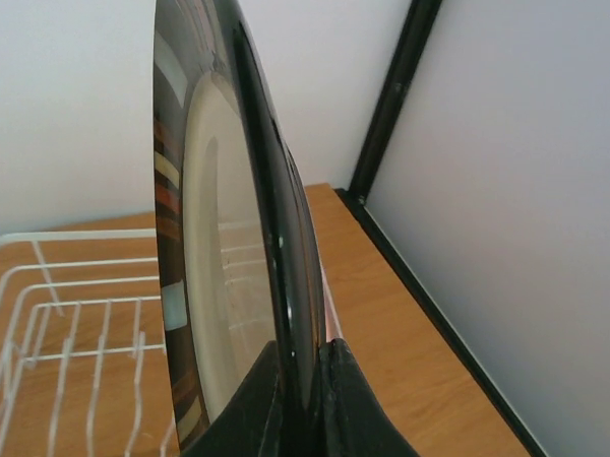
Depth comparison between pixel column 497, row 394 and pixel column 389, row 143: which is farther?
It's pixel column 389, row 143.
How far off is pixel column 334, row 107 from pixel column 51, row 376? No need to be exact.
About 0.48 m.
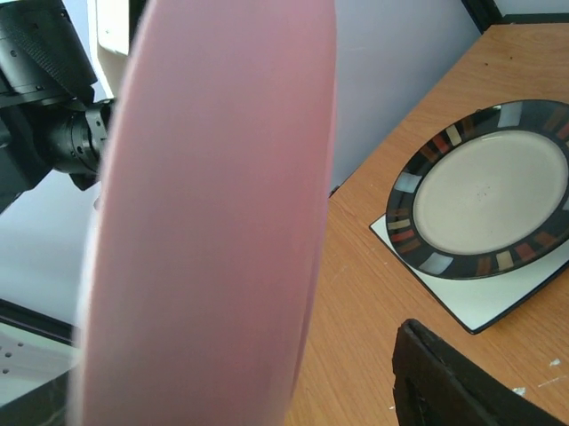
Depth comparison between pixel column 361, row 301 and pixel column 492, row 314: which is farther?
It's pixel column 361, row 301.
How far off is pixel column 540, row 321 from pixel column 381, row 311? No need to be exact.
About 0.17 m.
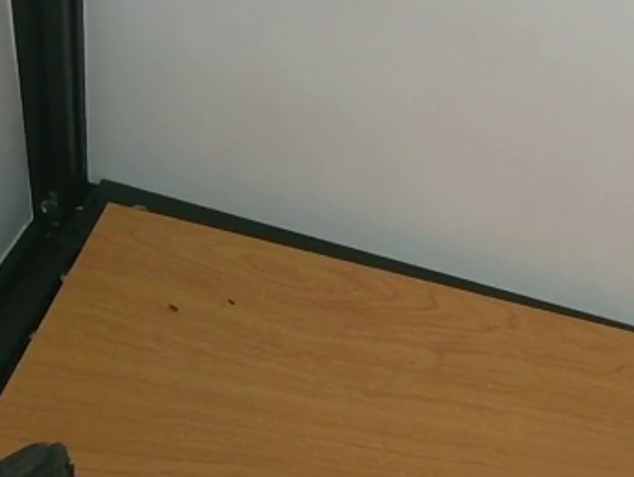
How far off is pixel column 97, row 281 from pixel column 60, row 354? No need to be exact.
About 0.06 m.
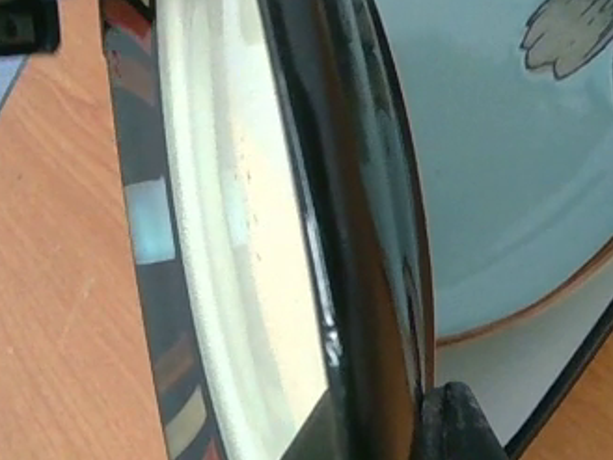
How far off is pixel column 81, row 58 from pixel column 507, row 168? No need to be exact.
About 0.29 m.
